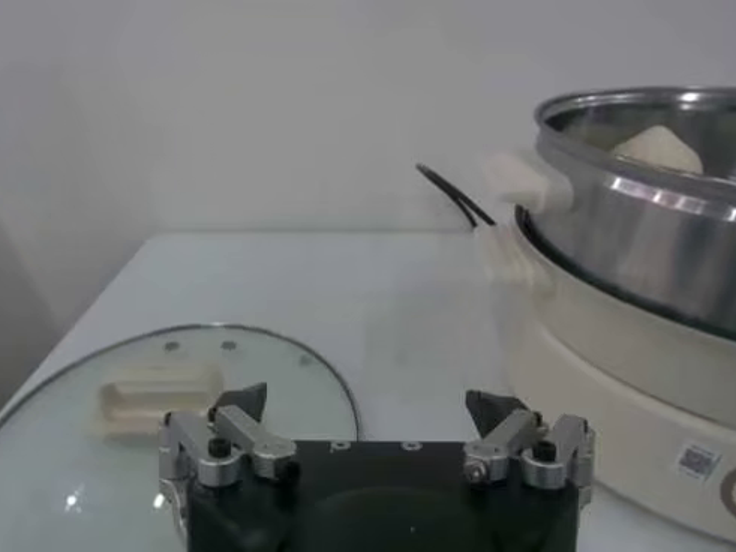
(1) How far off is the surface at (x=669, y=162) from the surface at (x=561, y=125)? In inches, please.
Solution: 3.4 in.
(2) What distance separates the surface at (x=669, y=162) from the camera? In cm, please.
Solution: 38.6 cm.
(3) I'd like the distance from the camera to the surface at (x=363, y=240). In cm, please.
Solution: 68.4 cm.
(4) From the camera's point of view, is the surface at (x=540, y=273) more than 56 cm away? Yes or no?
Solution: No.
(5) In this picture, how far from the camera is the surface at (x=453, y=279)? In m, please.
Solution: 0.602 m.
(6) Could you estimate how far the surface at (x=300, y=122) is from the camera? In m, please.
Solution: 0.629 m.
